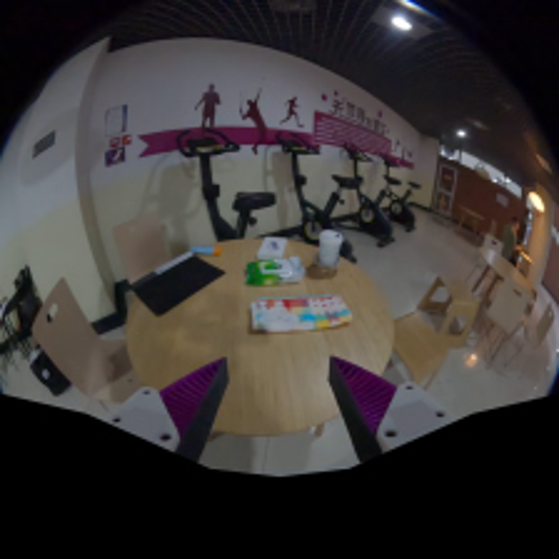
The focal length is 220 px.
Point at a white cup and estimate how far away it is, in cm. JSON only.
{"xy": [330, 248], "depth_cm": 79.5}
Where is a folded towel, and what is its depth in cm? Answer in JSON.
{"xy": [300, 315], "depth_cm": 63.1}
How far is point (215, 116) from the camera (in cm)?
166.6
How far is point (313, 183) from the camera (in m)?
2.989
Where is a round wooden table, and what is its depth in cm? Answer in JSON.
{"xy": [213, 350], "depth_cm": 52.7}
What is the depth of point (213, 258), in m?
0.927
